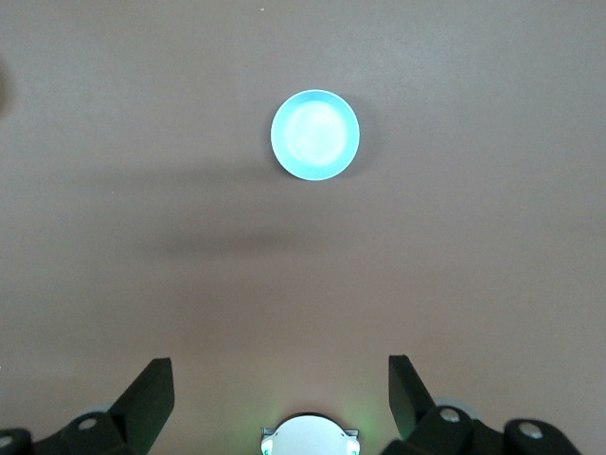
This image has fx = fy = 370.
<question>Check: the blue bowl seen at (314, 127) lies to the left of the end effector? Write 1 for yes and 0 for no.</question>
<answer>0</answer>
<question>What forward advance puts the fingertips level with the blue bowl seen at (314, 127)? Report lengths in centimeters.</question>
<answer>37.7 cm</answer>
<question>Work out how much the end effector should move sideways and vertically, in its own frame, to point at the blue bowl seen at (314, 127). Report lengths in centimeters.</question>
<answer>right 2.8 cm, up 16.1 cm</answer>
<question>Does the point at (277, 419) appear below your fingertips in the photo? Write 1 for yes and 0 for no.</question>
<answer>1</answer>
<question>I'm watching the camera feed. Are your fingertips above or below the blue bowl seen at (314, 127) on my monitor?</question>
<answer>below</answer>
